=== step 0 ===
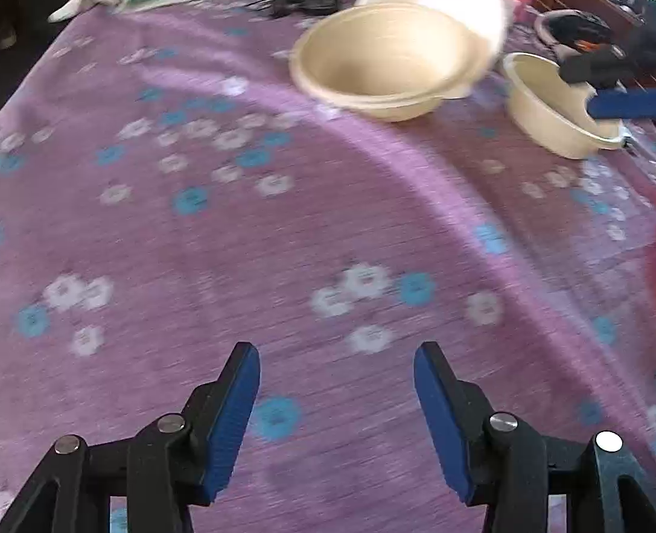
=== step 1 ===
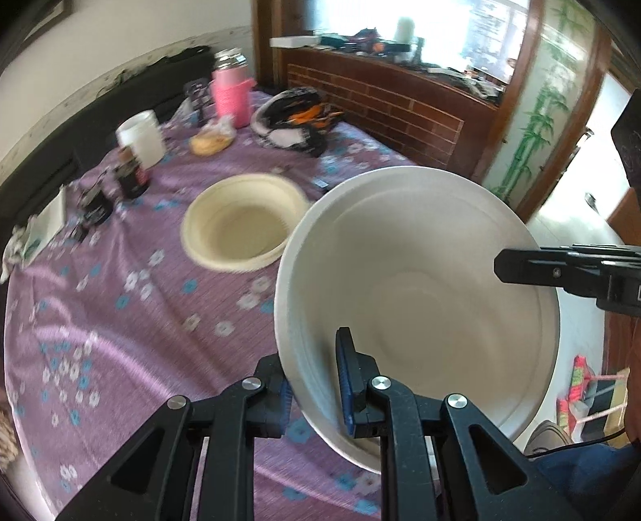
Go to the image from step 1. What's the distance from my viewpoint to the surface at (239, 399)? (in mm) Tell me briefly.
67mm.
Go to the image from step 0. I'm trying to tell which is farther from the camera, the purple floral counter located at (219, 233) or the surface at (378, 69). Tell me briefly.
The surface at (378, 69) sits farther back.
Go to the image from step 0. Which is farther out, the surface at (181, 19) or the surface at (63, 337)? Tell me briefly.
The surface at (181, 19) lies farther out.
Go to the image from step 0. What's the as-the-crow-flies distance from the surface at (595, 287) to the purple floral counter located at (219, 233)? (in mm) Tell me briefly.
roughly 268mm
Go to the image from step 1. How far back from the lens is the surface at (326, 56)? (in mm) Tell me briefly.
Somewhere near 861mm.
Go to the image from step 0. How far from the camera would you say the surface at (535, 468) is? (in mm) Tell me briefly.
58mm from the camera.
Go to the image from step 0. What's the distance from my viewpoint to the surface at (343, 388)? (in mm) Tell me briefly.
The camera is 176mm from the surface at (343, 388).
